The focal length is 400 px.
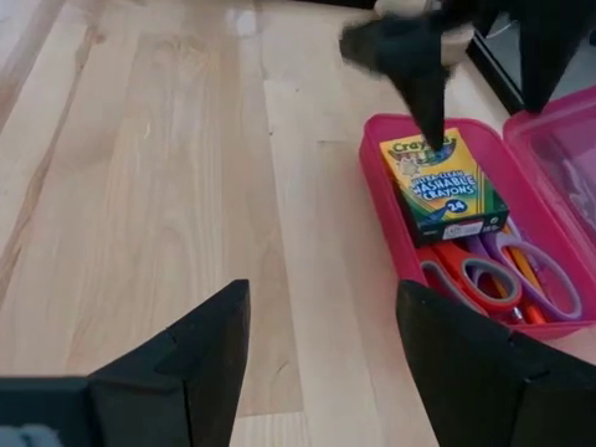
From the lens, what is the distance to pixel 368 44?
0.217 metres

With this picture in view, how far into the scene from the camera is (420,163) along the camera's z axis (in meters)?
0.346

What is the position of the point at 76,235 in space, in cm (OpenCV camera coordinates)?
(-16.2, 0.9, 28.6)

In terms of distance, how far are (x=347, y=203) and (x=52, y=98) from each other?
292 mm

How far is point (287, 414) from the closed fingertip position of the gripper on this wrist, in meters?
0.161

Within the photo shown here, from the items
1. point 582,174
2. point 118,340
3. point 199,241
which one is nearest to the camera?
point 118,340

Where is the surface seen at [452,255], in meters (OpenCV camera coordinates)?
(0.120, 0.025, 0.317)

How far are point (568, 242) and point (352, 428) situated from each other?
22.4 centimetres

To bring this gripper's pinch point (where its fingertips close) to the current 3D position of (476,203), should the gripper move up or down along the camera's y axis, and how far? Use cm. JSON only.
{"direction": "up", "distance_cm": 3.5}

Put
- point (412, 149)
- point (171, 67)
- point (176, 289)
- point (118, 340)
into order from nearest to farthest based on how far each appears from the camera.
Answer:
point (118, 340), point (176, 289), point (412, 149), point (171, 67)

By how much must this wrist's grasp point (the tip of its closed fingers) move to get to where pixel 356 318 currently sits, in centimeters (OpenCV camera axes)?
(3.5, 4.8, 17.8)

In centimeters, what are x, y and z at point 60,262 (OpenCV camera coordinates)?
(-16.4, 2.7, 27.0)

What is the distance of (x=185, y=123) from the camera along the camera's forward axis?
0.381m

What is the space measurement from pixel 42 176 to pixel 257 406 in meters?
0.243

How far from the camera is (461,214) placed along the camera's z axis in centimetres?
30.6

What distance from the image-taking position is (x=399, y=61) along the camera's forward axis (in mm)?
214

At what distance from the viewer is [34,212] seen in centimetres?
29.0

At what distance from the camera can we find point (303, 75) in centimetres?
47.1

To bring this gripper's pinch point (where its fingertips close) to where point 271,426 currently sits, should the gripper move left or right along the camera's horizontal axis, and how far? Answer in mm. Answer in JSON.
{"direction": "left", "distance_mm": 22}

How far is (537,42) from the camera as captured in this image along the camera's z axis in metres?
0.272

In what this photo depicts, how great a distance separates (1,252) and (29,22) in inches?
12.37

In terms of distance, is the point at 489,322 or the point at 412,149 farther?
the point at 412,149

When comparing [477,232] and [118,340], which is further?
[477,232]

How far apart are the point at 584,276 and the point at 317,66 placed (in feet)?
1.145

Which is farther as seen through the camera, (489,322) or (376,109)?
(376,109)

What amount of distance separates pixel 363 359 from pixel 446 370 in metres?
0.199

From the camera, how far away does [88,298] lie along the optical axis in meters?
0.259
